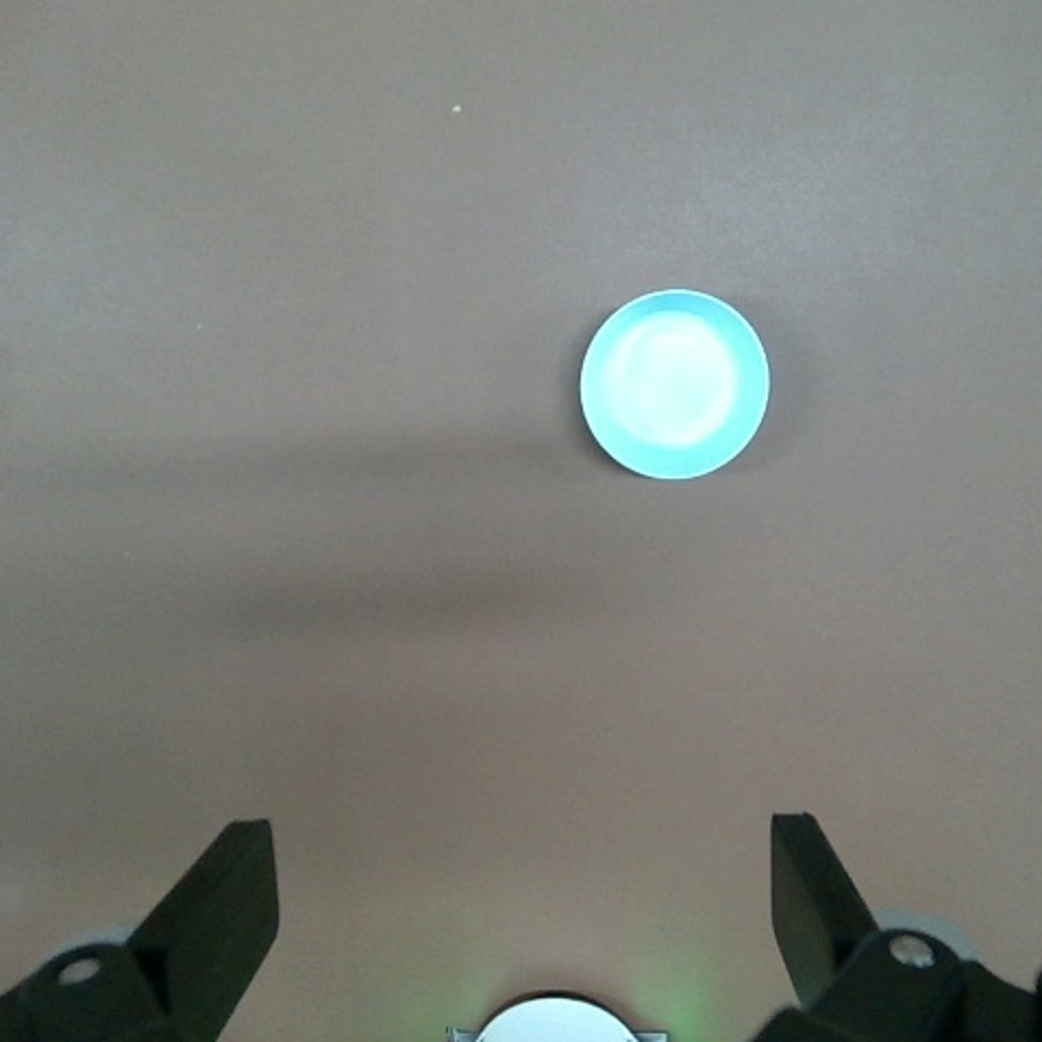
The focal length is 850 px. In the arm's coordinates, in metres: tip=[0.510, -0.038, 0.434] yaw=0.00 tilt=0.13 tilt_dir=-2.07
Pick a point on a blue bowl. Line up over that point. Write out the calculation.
Blue bowl: at (673, 379)
Where the gripper would land: (596, 464)
Error right in the picture: about 0.054 m
Error up in the picture: about 0.060 m
Picture right, in the arm's axes = (cos(yaw), sin(yaw)) = (cos(0.00), sin(0.00)) = (1.000, 0.000)
Picture up, in the arm's axes = (-sin(yaw), cos(yaw)) = (0.000, 1.000)
Move = error right * picture right + error up * picture up = 0.054 * (1.000, 0.000) + 0.060 * (0.000, 1.000) = (0.054, 0.060) m
New position = tip + move = (0.510, -0.038) + (0.054, 0.060) = (0.564, 0.022) m
Distance to move = sqrt(0.054^2 + 0.060^2) = 0.081 m
Lined up to begin with (within 0.02 m)? 0.081 >= 0.02, so no
